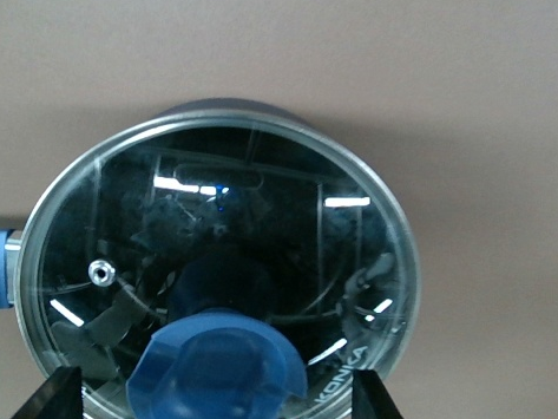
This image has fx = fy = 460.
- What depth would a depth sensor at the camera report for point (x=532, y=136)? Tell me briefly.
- 282 mm.
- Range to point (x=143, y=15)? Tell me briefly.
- Estimated at 233 mm.
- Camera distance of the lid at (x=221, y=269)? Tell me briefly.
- It's about 187 mm away.
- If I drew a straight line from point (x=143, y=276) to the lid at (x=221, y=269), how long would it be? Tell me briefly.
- Straight line: 36 mm.
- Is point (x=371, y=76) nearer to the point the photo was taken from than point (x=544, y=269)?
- yes
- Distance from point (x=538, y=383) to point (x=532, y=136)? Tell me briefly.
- Around 192 mm.
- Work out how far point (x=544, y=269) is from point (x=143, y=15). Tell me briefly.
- Looks like 298 mm.
